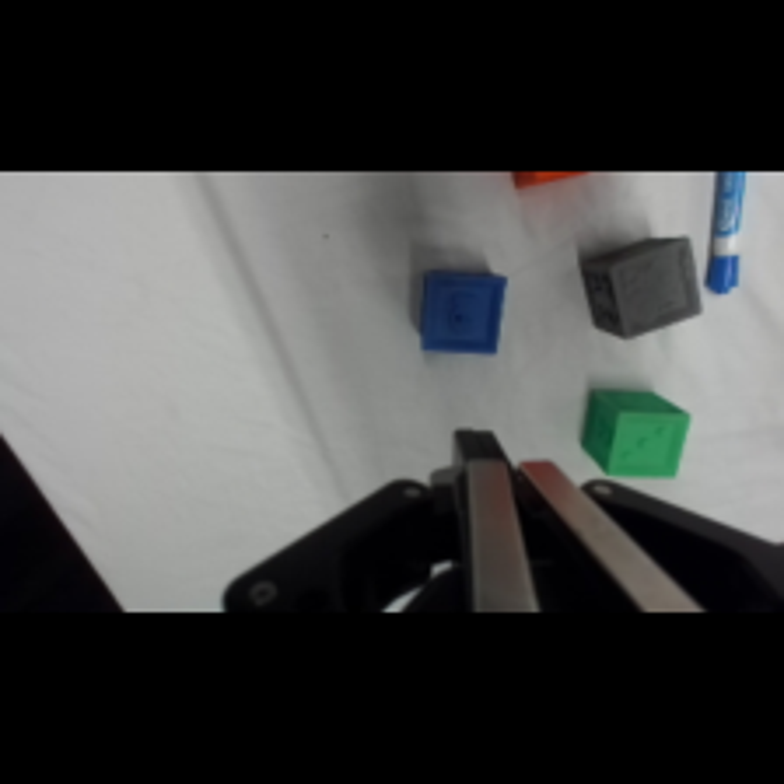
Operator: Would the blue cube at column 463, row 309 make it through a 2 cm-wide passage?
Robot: no
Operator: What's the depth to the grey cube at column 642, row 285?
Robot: approx. 29.6 cm
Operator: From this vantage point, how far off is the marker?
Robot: approx. 31.9 cm
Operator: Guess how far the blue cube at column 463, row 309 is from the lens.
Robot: approx. 30.3 cm
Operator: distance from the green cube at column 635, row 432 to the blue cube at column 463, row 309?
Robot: approx. 16.7 cm
